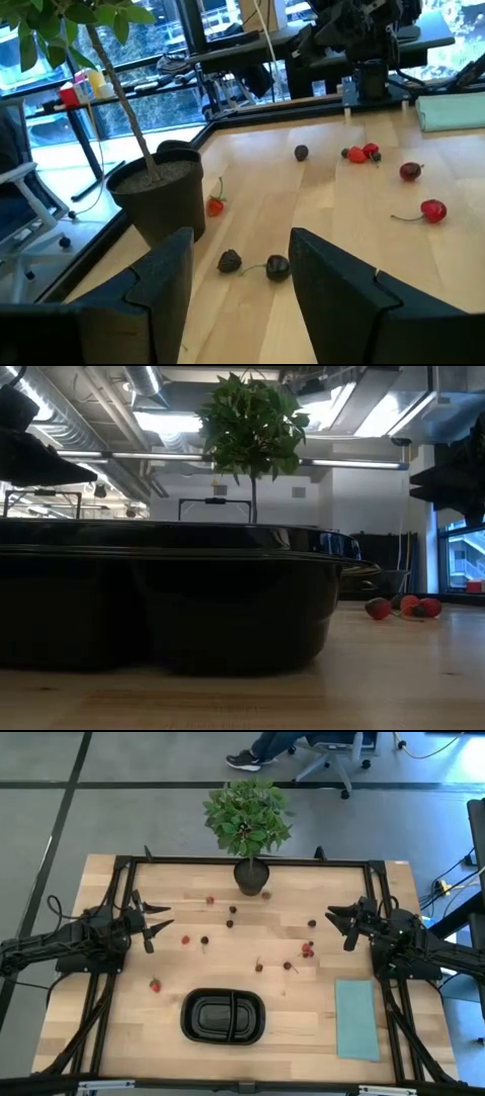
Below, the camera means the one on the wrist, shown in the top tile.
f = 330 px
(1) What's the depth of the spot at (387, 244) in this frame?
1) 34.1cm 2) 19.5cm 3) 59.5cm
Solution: 1)
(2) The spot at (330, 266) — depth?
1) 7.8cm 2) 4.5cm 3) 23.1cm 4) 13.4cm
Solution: 1)
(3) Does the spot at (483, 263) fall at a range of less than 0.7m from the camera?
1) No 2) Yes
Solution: 2)
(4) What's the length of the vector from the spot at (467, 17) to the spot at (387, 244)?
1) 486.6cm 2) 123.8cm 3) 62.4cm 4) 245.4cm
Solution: 4)
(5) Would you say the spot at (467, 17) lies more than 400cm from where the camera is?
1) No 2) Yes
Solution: 1)
